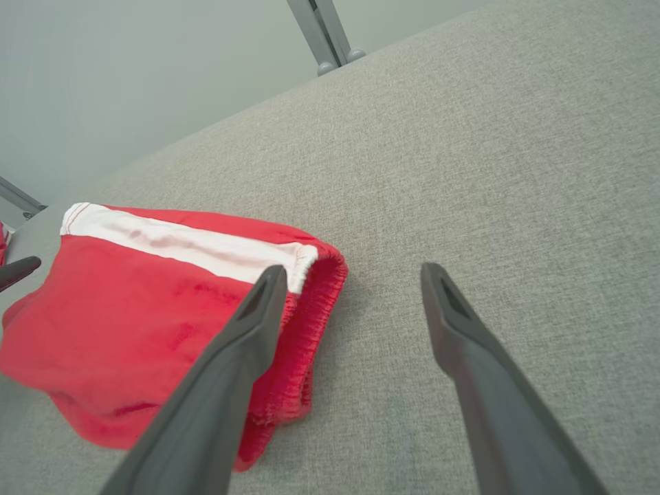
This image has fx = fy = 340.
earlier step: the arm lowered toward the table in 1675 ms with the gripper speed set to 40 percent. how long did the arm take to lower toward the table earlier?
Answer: it took 1675 ms.
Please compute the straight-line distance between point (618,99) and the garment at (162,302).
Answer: 309 millimetres
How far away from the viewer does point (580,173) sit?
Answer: 172 millimetres
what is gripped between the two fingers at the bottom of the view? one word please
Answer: nothing
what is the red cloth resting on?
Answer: the red cloth is on a grey, textured surface.
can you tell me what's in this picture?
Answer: a folded piece of red and white fabric lies on a grey surface, with two open gripper fingers in front of it.
